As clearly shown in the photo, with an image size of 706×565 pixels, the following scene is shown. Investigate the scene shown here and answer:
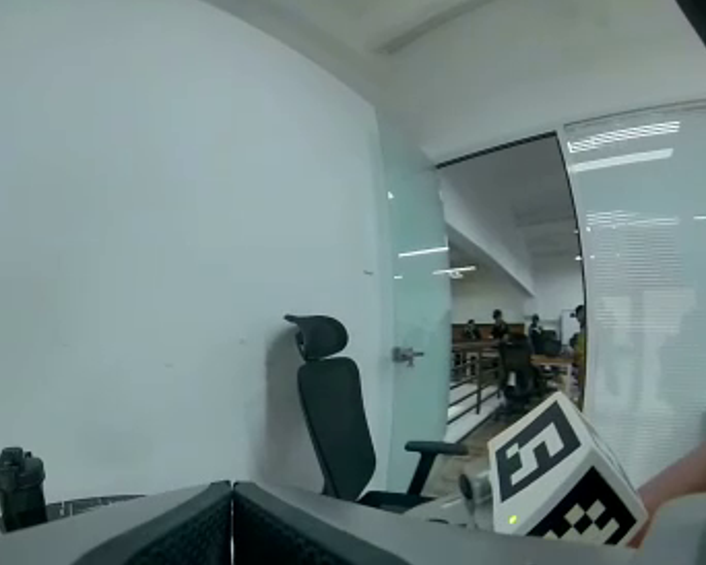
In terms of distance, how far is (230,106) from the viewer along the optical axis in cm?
113.7

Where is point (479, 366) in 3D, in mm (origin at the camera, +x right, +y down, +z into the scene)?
(1748, 1061, 4272)

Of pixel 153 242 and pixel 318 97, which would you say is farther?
pixel 318 97

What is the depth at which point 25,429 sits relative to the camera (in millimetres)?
419

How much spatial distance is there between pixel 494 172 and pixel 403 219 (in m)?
2.023

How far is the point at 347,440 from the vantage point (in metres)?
1.054

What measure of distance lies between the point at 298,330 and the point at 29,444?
1.008 m

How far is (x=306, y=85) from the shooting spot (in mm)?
1572

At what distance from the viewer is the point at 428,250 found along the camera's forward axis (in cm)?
229.6

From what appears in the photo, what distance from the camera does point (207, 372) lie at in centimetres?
88.6

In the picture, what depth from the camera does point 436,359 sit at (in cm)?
221.0

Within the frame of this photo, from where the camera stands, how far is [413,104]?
8.858 feet

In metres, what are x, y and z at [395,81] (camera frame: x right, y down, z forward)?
(0.465, -1.770, 2.727)

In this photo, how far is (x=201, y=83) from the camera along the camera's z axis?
104.3cm

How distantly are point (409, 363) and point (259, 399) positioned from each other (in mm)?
917

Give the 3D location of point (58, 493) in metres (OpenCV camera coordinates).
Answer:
(-0.721, 0.549, 0.438)

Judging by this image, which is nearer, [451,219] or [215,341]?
[215,341]

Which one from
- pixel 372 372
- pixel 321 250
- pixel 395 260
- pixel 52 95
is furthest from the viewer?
pixel 395 260

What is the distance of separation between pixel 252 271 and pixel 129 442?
0.722 metres

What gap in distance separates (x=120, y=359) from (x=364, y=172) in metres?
1.594

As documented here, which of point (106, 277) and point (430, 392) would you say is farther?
point (430, 392)

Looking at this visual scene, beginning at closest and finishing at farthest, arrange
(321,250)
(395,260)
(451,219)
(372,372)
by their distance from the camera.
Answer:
(321,250) < (372,372) < (395,260) < (451,219)

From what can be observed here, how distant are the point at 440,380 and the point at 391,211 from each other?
115.9 centimetres
